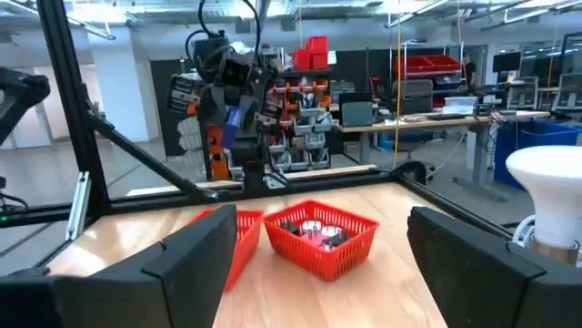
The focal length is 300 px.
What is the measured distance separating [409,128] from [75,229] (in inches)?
87.56

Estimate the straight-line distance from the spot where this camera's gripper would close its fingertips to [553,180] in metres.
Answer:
0.281

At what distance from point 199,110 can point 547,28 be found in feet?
21.151

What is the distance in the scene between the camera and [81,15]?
421.1 cm

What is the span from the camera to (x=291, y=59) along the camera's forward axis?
7.694 ft

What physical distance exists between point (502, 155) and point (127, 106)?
16.526 feet

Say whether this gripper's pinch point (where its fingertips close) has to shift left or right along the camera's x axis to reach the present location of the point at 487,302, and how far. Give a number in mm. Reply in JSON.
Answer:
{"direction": "right", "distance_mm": 34}

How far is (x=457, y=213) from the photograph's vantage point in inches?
21.48

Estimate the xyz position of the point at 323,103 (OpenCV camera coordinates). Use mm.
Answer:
(249, -499, 2360)

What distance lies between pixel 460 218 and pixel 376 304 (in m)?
0.291

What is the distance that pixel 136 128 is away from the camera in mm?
4719

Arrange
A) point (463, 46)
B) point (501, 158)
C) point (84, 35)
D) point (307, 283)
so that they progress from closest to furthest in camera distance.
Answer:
point (307, 283), point (501, 158), point (84, 35), point (463, 46)

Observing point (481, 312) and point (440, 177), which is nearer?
point (481, 312)

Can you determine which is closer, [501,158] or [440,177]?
[501,158]

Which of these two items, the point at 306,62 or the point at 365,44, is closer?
the point at 306,62

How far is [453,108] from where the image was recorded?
2.693m

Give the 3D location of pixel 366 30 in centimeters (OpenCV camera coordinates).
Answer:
(119.2, -215.4, 468.2)

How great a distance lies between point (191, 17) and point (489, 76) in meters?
4.940

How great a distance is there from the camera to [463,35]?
4808mm

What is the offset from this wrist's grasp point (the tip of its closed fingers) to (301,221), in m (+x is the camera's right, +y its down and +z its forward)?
(0.006, 0.078, 0.403)

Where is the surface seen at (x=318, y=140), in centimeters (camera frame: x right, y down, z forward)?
(21.0, -19.9, 233.1)

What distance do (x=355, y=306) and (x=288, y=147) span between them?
7.019 feet

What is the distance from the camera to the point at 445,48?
484.8cm

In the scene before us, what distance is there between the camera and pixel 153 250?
0.070m

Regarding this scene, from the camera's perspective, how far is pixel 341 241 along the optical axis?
41.6 centimetres

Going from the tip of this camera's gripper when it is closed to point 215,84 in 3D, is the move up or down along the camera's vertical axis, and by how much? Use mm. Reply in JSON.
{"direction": "up", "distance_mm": 147}

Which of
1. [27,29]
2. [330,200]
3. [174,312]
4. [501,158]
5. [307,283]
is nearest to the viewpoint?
[174,312]
